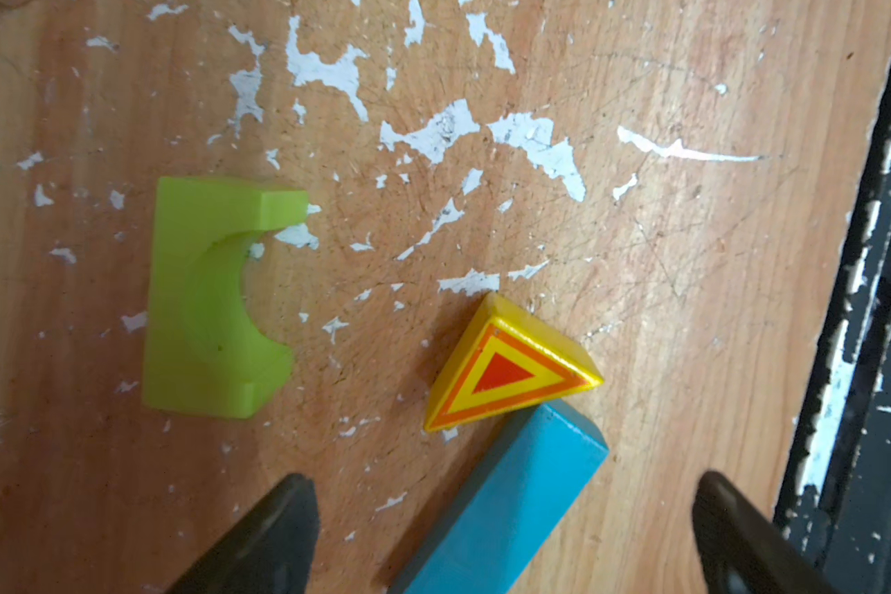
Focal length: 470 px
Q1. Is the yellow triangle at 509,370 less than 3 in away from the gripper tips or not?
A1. yes

